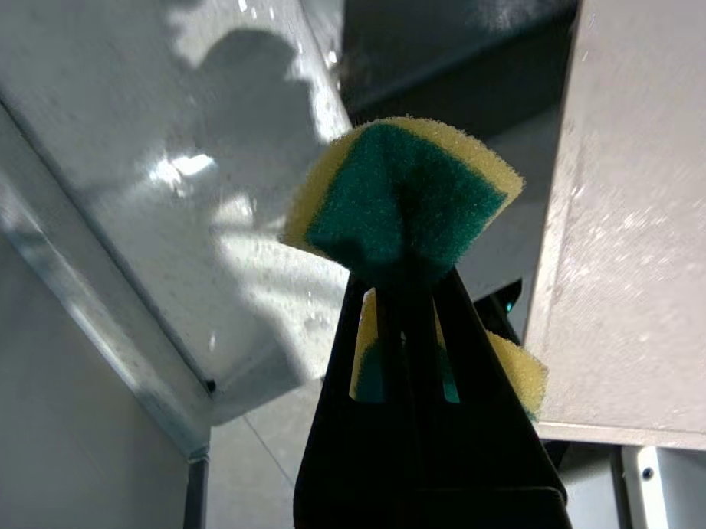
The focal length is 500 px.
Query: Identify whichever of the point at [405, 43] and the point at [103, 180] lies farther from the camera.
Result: The point at [405, 43].
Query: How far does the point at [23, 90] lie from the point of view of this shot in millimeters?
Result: 248 mm.
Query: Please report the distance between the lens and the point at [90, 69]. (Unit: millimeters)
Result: 251 mm.
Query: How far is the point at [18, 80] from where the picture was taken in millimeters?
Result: 246 mm.
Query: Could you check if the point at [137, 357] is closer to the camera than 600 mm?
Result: Yes.
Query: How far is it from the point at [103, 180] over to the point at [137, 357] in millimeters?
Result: 98 mm.
